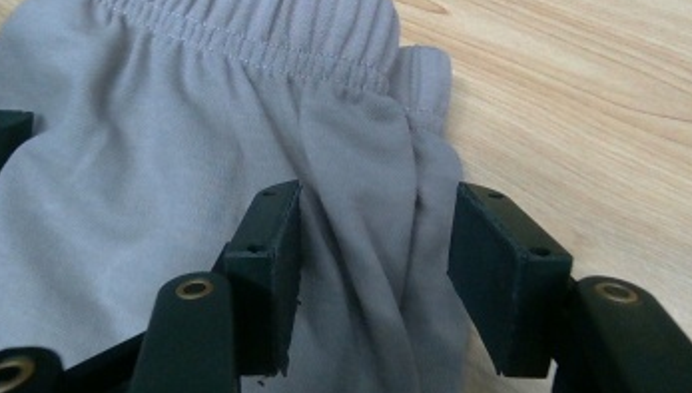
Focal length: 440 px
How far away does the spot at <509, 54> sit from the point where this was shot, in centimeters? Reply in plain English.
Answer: It's about 15.0 centimeters away.
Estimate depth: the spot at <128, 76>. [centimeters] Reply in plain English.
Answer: Somewhere near 12.4 centimeters.
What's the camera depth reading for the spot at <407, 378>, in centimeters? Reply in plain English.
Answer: Roughly 8.5 centimeters.
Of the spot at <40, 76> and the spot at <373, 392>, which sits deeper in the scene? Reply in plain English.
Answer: The spot at <40, 76> is more distant.
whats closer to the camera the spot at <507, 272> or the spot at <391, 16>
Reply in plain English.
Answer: The spot at <507, 272> is closer to the camera.
